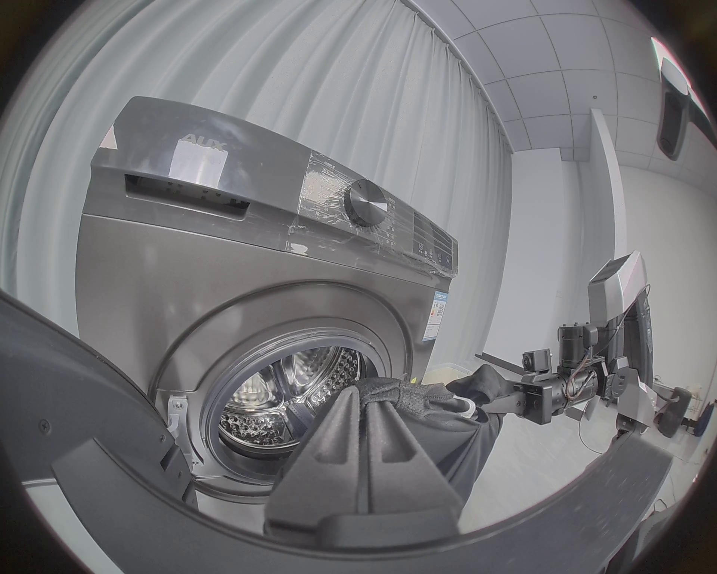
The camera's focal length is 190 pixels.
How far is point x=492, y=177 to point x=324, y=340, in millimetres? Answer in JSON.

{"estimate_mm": 2145}

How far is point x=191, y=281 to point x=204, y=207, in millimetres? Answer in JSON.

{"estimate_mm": 68}

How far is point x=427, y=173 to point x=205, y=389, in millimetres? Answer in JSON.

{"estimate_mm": 1198}

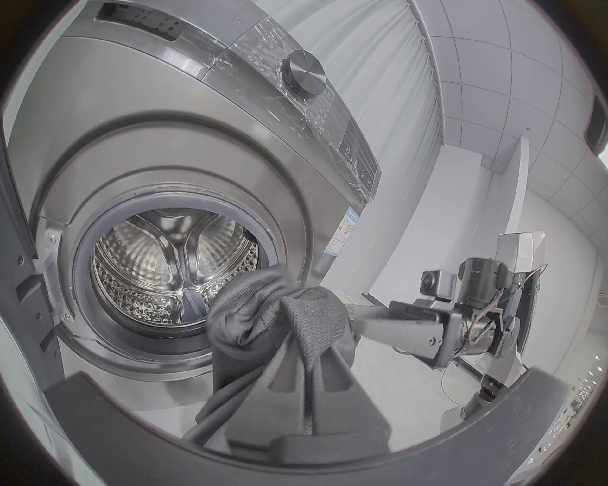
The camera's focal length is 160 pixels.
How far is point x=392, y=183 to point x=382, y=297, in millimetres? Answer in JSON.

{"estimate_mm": 1659}

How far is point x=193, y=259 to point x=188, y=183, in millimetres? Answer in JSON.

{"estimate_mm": 404}

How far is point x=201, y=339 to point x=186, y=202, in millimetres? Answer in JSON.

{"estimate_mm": 299}

